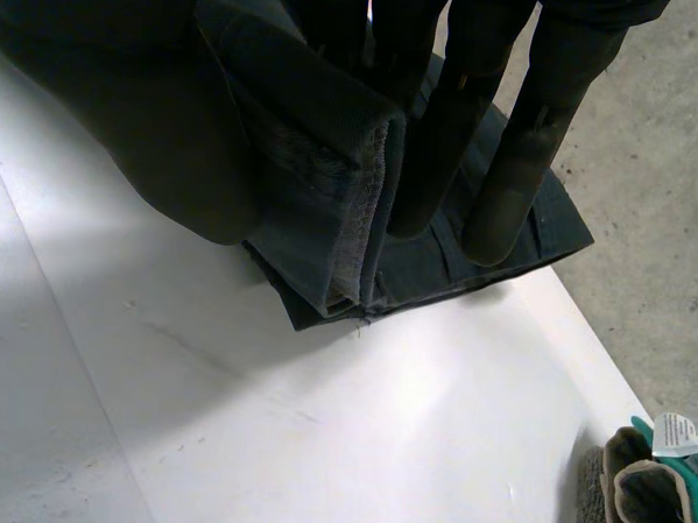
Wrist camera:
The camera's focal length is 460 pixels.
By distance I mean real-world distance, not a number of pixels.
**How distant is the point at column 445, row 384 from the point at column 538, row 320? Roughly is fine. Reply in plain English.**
About 21 cm apart.

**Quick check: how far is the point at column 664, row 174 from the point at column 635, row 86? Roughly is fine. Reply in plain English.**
Roughly 10 cm in a straight line.

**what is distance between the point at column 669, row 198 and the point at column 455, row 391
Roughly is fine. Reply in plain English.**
They're about 39 cm apart.

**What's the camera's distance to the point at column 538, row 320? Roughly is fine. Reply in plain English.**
The point at column 538, row 320 sits about 43 cm away.

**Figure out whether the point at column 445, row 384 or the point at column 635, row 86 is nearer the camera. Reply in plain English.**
The point at column 445, row 384.

